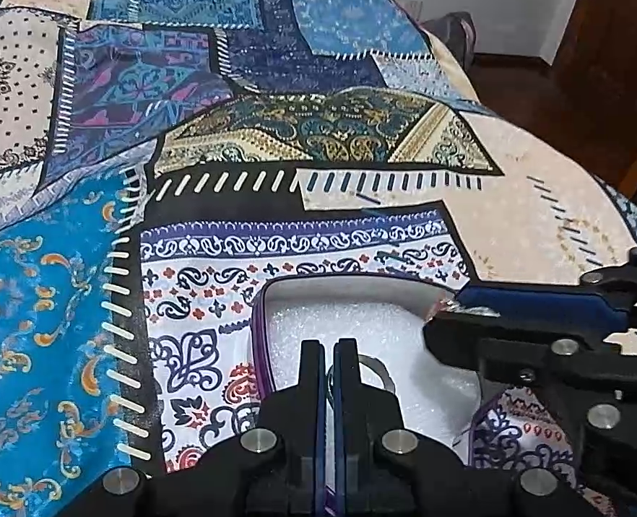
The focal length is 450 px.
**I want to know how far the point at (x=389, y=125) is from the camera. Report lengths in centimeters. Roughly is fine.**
Approx. 30 centimeters

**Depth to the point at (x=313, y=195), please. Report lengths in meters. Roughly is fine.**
Approx. 0.24 meters

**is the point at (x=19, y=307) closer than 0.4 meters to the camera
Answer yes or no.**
Yes

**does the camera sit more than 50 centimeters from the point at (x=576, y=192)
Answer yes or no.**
No

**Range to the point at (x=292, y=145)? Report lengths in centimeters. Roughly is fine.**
Approx. 26 centimeters

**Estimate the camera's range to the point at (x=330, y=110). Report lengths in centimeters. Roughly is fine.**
Approx. 29 centimeters

